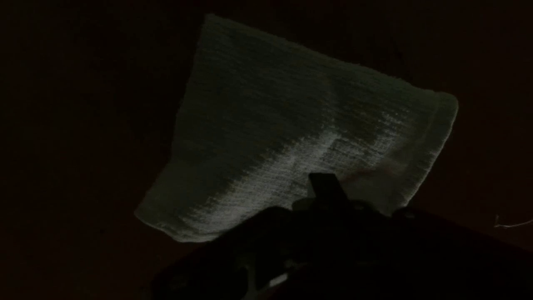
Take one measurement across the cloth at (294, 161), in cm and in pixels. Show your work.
Real span: about 19.7 cm
Edges: (176, 121), (409, 200)
Span in pixels = sqrt((409 - 176)^2 + (200 - 121)^2) = 246 px
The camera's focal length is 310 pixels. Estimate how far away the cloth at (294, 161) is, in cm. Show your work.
Depth = focal length * real span / span in pixels = 310 * 19.7 / 246 = 24.8 cm
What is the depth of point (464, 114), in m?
0.27
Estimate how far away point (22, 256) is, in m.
0.28
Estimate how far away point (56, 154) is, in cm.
26.7
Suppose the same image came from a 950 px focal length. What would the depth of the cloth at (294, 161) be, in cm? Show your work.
Depth = focal length * real span / span in pixels = 950 * 19.7 / 246 = 76.1 cm
